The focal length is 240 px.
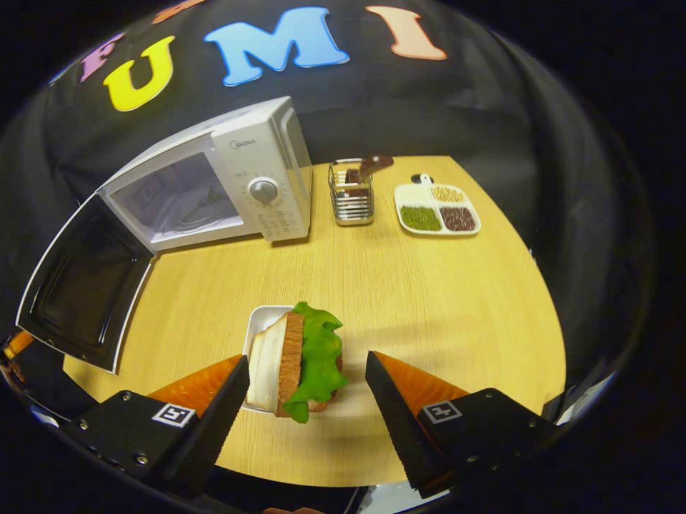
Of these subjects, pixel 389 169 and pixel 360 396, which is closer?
pixel 360 396

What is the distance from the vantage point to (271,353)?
0.164 metres

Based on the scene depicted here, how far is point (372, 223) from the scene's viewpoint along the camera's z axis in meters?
0.416

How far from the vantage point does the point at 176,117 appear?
0.389 meters

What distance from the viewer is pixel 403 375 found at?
0.109 meters

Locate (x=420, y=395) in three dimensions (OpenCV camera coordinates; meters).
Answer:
(0.041, 0.075, 0.086)

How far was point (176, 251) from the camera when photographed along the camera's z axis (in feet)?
1.438

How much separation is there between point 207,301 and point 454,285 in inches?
15.88

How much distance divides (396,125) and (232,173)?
0.473m

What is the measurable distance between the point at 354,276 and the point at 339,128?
17.80 inches

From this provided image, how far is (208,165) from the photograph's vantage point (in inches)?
11.24

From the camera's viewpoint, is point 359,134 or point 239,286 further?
point 359,134

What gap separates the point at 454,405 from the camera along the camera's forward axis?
67 millimetres

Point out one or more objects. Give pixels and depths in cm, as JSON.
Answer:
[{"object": "sandwich", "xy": [298, 357], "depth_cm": 15.2}, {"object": "rack", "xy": [351, 193], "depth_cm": 37.4}]

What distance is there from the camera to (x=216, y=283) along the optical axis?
1.186 feet

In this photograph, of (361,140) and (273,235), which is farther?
(361,140)

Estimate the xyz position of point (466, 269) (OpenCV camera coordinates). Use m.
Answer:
(0.201, 0.021, 0.326)

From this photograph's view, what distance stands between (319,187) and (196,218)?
0.299 m
